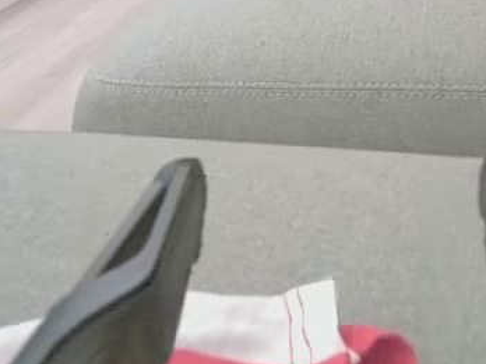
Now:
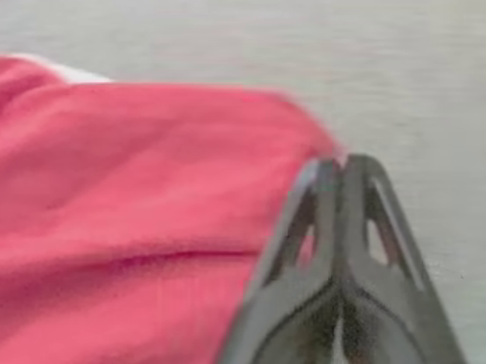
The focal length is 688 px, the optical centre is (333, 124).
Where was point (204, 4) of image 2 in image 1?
[7, 242]
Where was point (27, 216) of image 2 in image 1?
out of view
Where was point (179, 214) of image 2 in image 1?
out of view
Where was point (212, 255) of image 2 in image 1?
out of view
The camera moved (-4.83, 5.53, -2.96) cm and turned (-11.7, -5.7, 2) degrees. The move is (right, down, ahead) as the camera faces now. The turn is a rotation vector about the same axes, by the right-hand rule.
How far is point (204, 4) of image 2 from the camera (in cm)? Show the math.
Match in image 1: (7, 242)
Lens distortion: small
Corrected for the turn = (7, 242) rotated by (11.7, 5.7, -2) degrees = (93, 108)
Disparity in x = 93 - 204 = -111 px
Pixels from centre = 93 - 333 = -240 px
Depth = (focal length * move right - pixels from centre * move ahead) / disparity = (688 * (-4.83) - (-240) * (-2.96)) / (-111) = (-3323.04 - 710.4) / (-111) = -4033.44 / (-111) = 36.3 cm
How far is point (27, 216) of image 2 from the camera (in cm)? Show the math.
Match in image 1: out of view, so can't triangulate
Estimated depth ≈ 17.2 cm
